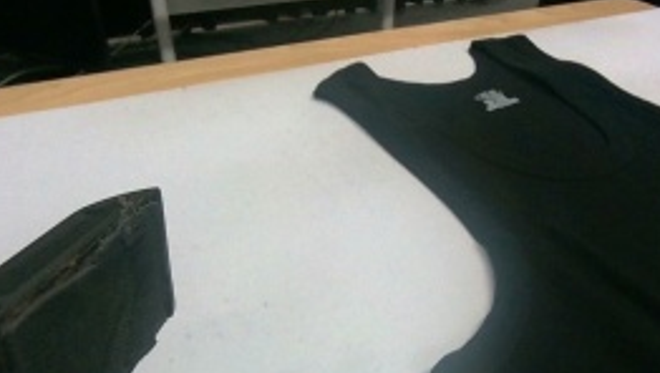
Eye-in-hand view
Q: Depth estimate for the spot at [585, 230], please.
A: Estimated at 0.27 m.
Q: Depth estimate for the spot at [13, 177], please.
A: Estimated at 0.32 m.
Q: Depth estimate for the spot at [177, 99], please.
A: Estimated at 0.40 m.
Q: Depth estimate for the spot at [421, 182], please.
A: Estimated at 0.31 m.
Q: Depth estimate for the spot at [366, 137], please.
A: Estimated at 0.35 m.
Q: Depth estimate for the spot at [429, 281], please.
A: Estimated at 0.25 m.
